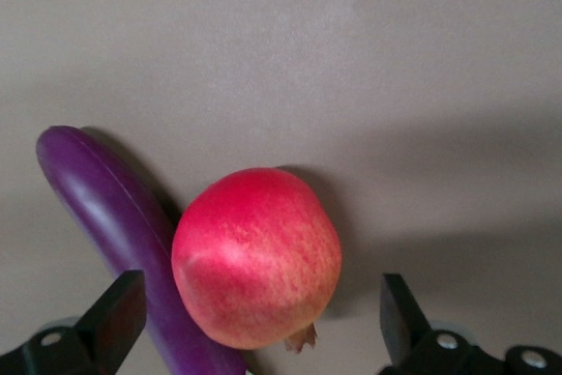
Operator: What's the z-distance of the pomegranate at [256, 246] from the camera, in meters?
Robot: 0.155 m.
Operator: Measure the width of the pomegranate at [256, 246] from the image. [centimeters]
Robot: 7.5 cm.
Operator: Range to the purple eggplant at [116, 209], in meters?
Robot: 0.210 m.
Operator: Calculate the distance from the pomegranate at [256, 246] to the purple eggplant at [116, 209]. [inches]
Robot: 3.8 in.
